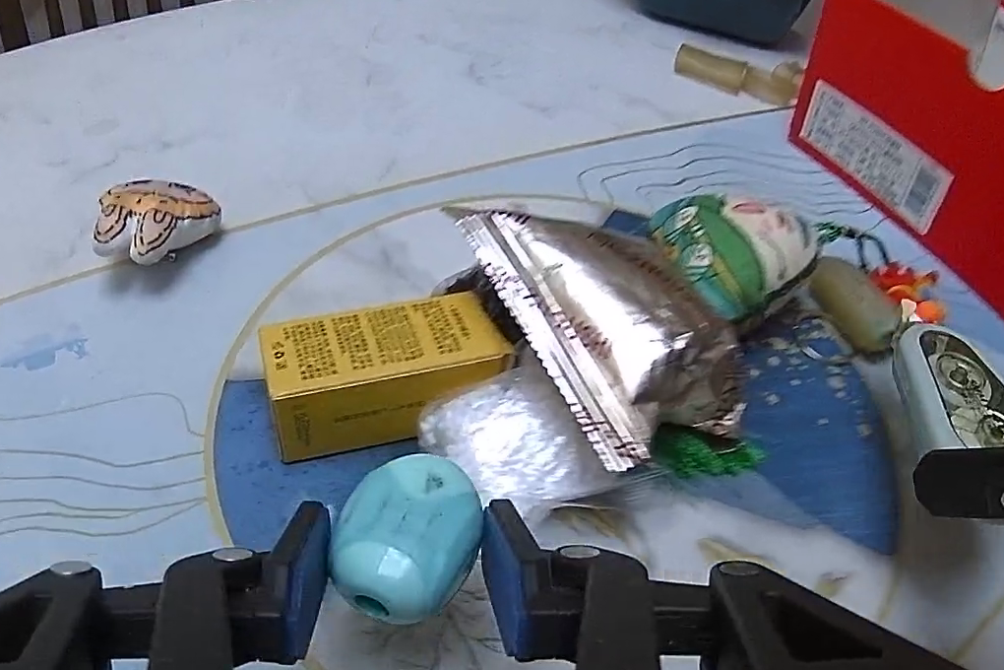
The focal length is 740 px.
Suppose a straight sweep across the picture passes the silver foil packet at pixel (595, 332) and then the turquoise barrel-shaped bead at pixel (407, 549). Does it end on the left or right side?
A) left B) right
A)

Trimming the image from the bottom edge upward, which of the turquoise barrel-shaped bead at pixel (407, 549) or the small striped shell-like toy at pixel (156, 219) stays visible longer?
A) the small striped shell-like toy B) the turquoise barrel-shaped bead
A)

Plotting raw top-origin pixel (x, y) centers on a standard y-up chart, which point sits nearer the chart's bottom, the turquoise barrel-shaped bead at pixel (407, 549) or the silver foil packet at pixel (595, 332)?
A) the turquoise barrel-shaped bead B) the silver foil packet
B)

First claim: the small striped shell-like toy at pixel (156, 219) is closer to the camera than the turquoise barrel-shaped bead at pixel (407, 549). Second claim: the turquoise barrel-shaped bead at pixel (407, 549) is closer to the camera than the small striped shell-like toy at pixel (156, 219). Which should be accepted, the first claim or the second claim?
A) the second claim B) the first claim
A)

